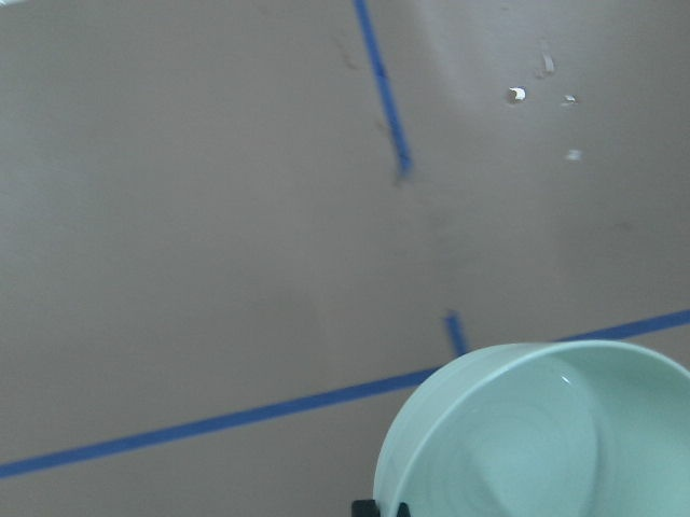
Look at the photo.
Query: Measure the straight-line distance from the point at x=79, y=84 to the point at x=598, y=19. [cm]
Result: 40.8
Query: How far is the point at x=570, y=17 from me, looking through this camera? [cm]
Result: 39.2
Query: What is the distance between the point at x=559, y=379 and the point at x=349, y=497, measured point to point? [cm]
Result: 18.3
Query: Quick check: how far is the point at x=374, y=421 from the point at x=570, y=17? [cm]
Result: 34.2
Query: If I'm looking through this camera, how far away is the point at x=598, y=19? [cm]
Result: 39.1
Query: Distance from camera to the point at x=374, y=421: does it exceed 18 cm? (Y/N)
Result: Y.
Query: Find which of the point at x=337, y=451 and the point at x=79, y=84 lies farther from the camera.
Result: point at x=79, y=84
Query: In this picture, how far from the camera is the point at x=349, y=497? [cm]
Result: 33.1
